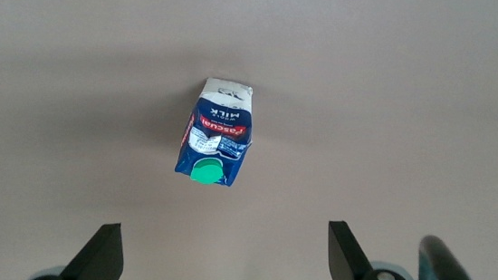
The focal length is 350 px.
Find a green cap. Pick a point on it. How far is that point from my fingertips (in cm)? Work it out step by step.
Where the fingertips would meet: pixel (225, 227), depth ≈ 16.4 cm
Green cap: pixel (206, 170), depth ≈ 37.9 cm
Forward = object depth - fingertip depth = 37.9 - 16.4 = 21.5 cm
Right of the fingertips ≈ -3.4 cm
Down from the fingertips ≈ 1.6 cm
Distance = sqrt(forward^2 + right^2 + down^2) = sqrt(21.5^2 + (-3.4)^2 + 1.6^2) = 21.8 cm
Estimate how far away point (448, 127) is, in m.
0.61
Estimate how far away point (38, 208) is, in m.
0.59
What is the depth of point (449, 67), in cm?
58.4
